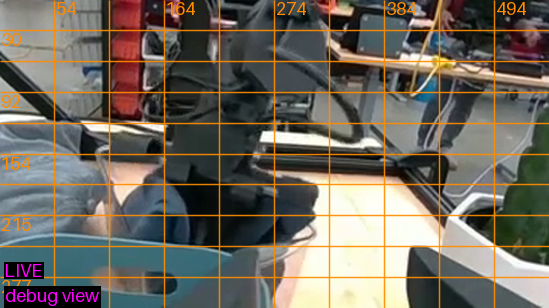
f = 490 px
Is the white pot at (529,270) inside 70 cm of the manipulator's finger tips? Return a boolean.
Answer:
true
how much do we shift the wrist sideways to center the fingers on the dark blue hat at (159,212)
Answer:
left by 10.9 cm
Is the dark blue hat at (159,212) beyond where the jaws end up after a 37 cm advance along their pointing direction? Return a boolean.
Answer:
false
